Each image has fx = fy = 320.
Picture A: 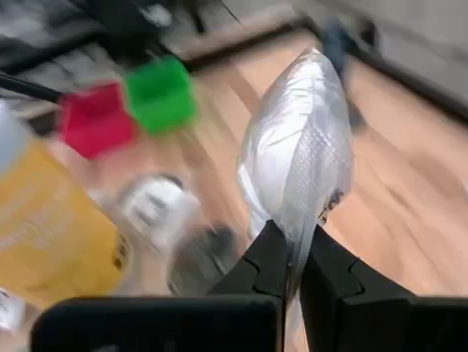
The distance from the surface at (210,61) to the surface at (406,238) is 0.565 m.
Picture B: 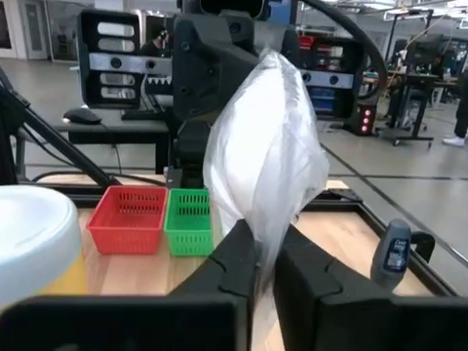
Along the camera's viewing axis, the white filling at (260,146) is 0.096 m out.
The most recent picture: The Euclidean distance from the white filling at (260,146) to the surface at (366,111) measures 5.174 m.
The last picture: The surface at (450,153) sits 4.342 m from the camera.
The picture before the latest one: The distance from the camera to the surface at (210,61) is 0.716 m.
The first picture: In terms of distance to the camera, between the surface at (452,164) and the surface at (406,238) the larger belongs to the surface at (452,164).
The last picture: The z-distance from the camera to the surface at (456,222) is 2.561 m.
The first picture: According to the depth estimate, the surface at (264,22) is 0.788 m from the camera.
